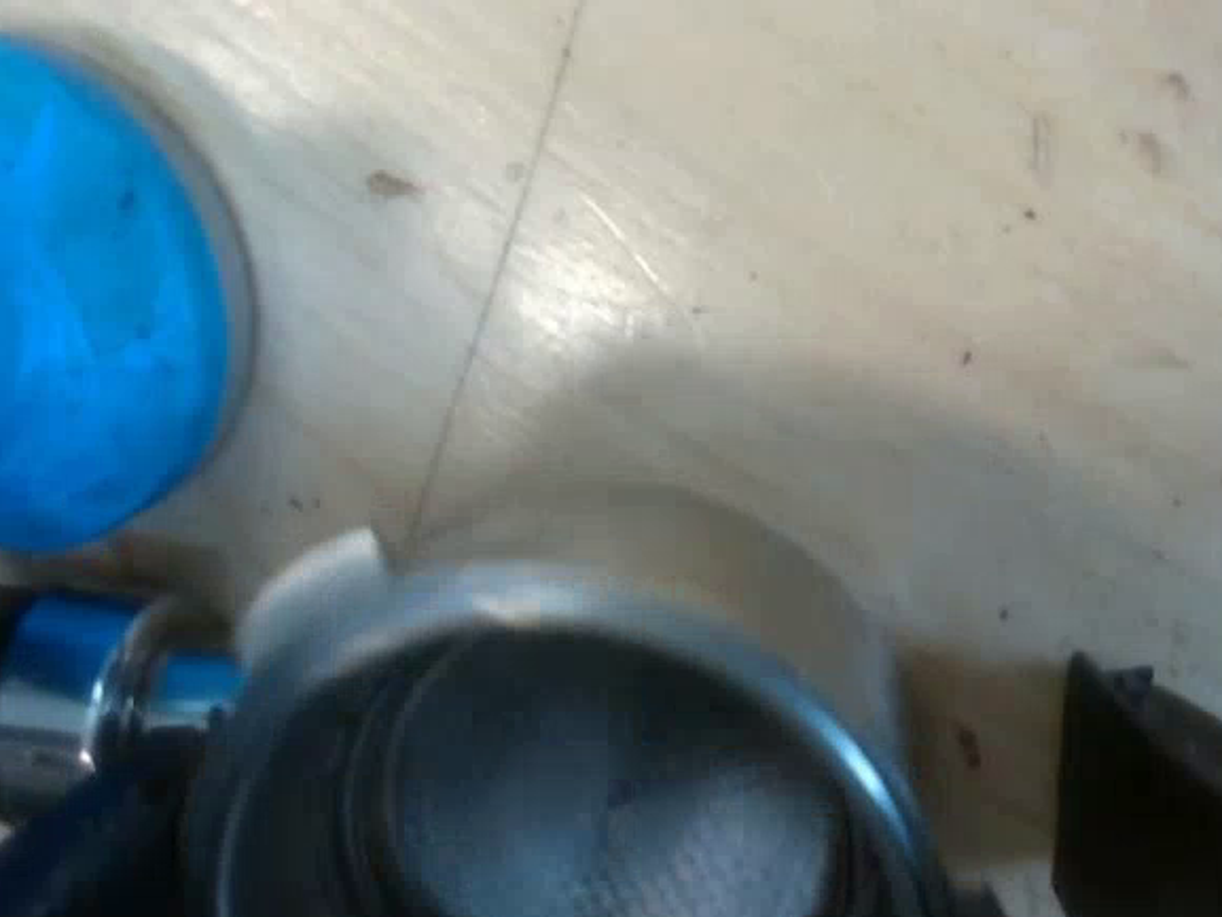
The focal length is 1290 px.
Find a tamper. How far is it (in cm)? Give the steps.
Location: (58, 297)
Endpoints: (90, 81), (90, 538)
Size in pixels = 538 − 81 = 457 px
True size ≈ 4.2 cm
Depth = focal length × true size ÷ size in pixels = 1290 × 4.2 ÷ 457 = 11.9 cm
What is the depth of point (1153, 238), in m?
0.106
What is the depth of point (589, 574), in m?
0.092
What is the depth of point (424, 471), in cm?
13.0
